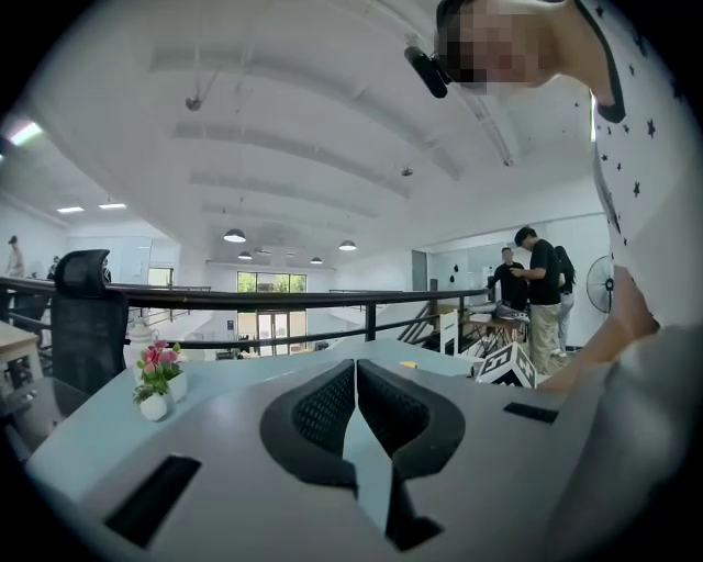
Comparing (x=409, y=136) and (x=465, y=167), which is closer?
(x=409, y=136)

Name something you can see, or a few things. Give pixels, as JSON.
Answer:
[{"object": "dark railing", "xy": [275, 295]}]

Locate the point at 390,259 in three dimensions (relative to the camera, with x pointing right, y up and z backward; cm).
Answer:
(120.8, 61.6, -528.4)

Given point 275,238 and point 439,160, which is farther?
point 275,238

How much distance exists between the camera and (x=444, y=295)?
1.544 metres

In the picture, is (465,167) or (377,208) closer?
(465,167)

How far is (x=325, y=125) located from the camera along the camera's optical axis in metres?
2.196

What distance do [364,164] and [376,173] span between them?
1.533 feet

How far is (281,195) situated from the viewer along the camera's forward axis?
3.893 metres

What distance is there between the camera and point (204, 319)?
4504 millimetres

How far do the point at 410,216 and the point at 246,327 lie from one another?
25.323ft

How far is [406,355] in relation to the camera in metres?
0.702

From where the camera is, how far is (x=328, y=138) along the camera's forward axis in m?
2.521

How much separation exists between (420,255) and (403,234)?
959 mm

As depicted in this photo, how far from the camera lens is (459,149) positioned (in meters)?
2.374

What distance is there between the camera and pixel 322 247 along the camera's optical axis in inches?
274.68

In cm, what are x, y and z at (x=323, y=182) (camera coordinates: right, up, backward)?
(-75.6, 244.9, -386.5)

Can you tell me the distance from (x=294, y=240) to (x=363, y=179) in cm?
378.8
